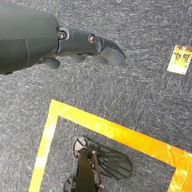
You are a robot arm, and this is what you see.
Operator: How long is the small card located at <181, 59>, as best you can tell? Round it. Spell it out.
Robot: Eight centimetres
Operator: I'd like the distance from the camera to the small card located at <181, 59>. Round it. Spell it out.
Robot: Fifty-one centimetres
